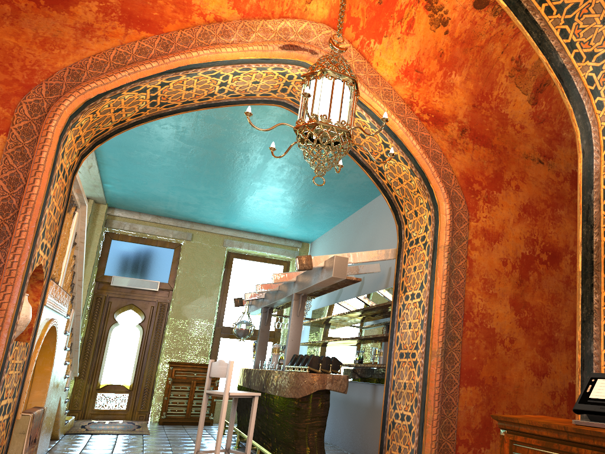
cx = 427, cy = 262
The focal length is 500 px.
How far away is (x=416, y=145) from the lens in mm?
5556

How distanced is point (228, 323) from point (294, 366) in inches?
249

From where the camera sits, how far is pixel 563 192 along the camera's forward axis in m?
6.66

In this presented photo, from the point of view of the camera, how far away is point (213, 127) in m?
6.93

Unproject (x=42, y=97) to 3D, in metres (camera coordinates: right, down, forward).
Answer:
(-3.05, -1.31, 3.99)

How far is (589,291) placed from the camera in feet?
11.6

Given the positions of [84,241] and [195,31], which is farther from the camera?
[84,241]

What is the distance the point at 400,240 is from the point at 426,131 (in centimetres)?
150

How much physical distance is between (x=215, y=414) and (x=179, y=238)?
13.3 feet

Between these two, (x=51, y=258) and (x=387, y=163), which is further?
(x=387, y=163)

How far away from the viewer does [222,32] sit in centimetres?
473

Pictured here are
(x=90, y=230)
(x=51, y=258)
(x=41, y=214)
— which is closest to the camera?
(x=41, y=214)

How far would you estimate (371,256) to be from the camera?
653cm

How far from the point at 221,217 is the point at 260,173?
10.4ft

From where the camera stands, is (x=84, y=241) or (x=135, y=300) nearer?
(x=84, y=241)

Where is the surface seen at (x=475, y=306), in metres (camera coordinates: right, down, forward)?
(0.59, 0.49, 5.69)

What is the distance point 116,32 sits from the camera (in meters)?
4.34

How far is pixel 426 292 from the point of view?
224 inches

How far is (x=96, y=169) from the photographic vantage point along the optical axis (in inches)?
339

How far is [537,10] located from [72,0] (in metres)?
3.83

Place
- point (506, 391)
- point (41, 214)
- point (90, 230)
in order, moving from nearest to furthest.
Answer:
point (41, 214), point (506, 391), point (90, 230)

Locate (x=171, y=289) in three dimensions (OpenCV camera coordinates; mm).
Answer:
(-5684, 605, 11335)

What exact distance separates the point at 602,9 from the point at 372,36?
2.76m
